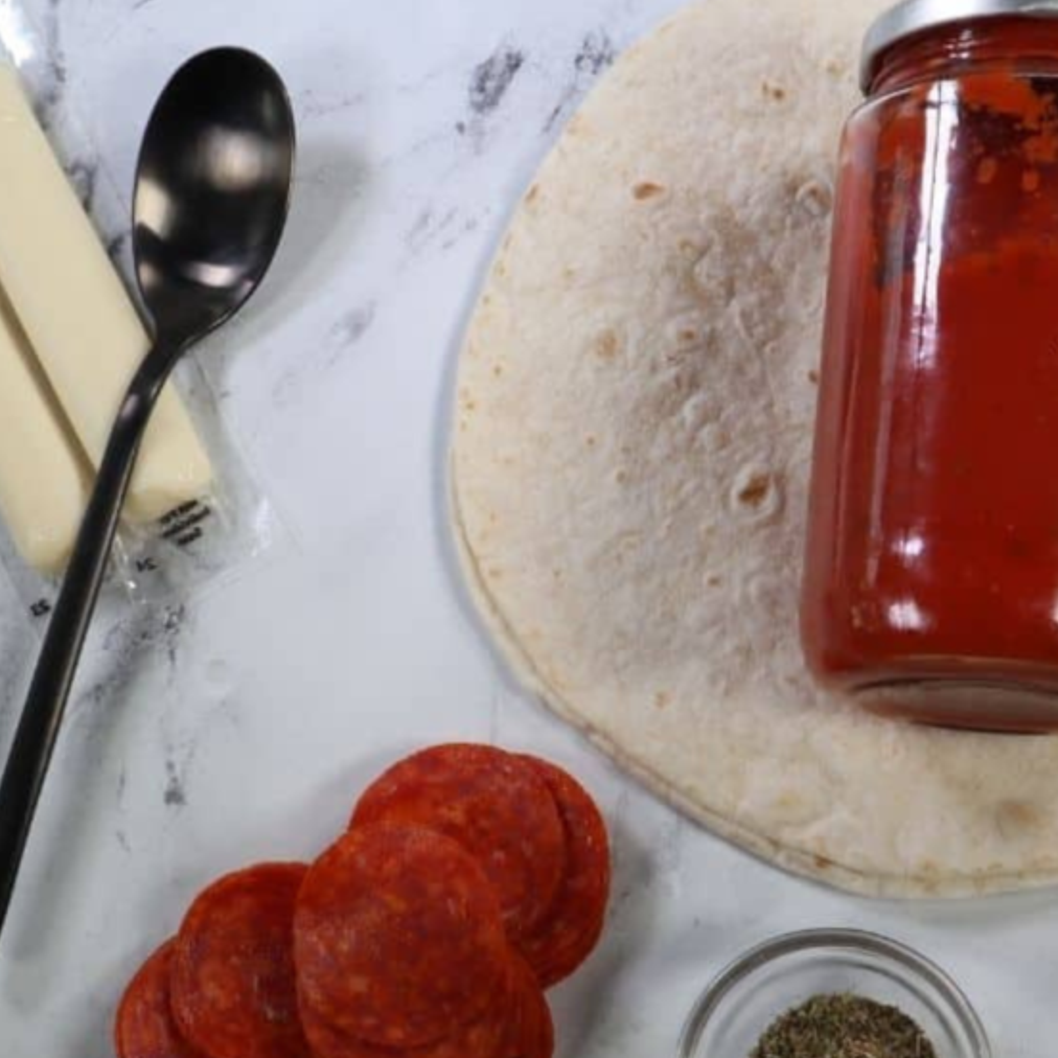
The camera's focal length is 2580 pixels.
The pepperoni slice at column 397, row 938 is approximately 46 mm in width.
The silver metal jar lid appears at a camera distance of 503 mm.
